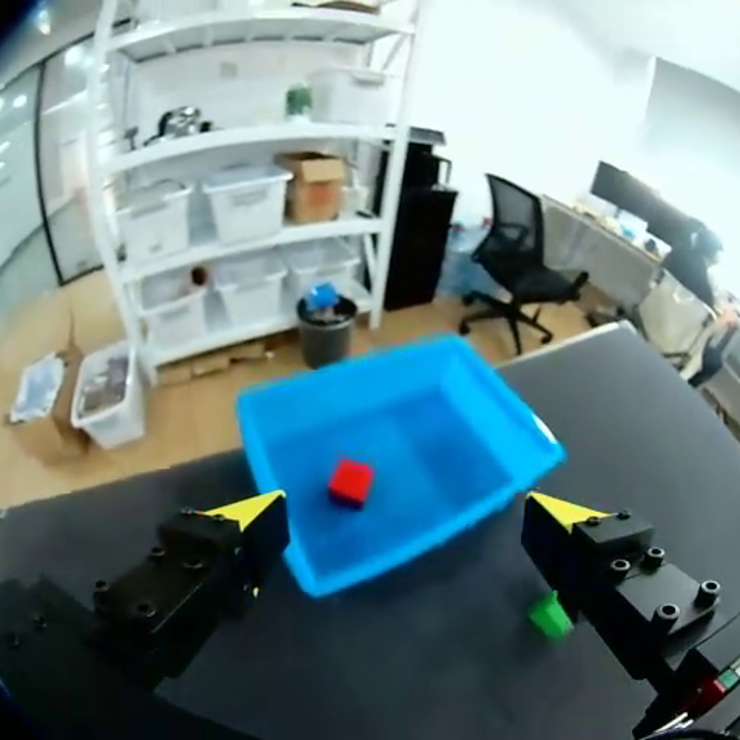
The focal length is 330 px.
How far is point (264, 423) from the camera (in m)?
0.263
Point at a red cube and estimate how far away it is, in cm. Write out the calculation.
Location: (349, 481)
Edge pixels: (330, 477), (370, 489)
Span in pixels = sqrt((370 - 330)^2 + (489 - 477)^2) = 42 px
Real span: about 3.3 cm
Distance = focal length * real span / span in pixels = 330 * 3.3 / 42 = 25.9 cm
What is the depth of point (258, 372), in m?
1.342
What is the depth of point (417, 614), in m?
0.202
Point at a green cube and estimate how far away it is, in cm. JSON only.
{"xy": [549, 617], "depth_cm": 18.4}
